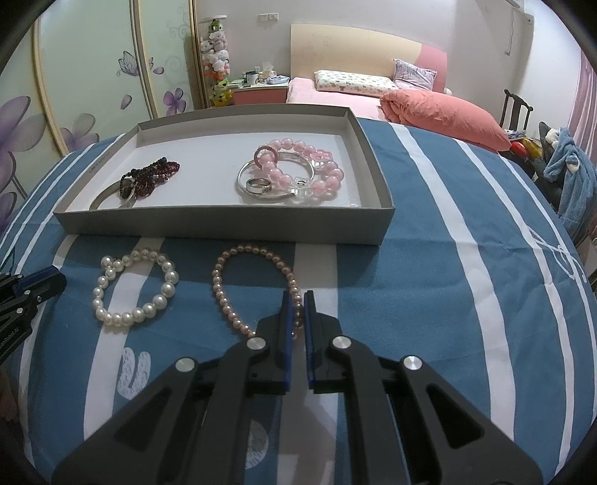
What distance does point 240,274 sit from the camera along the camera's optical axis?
0.14 m

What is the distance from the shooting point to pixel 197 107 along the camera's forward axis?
5.847 ft

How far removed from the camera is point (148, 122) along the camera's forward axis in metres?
0.27

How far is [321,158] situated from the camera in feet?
0.69

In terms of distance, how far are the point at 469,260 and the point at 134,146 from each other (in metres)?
0.45

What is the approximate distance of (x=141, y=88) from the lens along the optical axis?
3.187ft

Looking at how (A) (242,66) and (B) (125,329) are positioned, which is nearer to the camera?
(B) (125,329)

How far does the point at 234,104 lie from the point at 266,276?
6.933ft

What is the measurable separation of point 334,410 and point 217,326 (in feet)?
0.26

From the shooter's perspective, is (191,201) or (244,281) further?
(191,201)

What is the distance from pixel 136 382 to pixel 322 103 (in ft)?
4.96

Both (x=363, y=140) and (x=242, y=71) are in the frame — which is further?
(x=242, y=71)

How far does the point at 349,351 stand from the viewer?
2.90 inches

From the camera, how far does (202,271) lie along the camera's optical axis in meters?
0.14

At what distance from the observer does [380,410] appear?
0.05 m

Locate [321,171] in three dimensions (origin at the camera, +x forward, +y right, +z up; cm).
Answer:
(20.2, 2.2, 6.5)

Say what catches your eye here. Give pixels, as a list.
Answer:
- pink pearl strand (221, 295)

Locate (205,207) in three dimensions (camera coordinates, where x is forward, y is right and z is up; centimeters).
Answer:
(13.1, -5.6, 2.2)
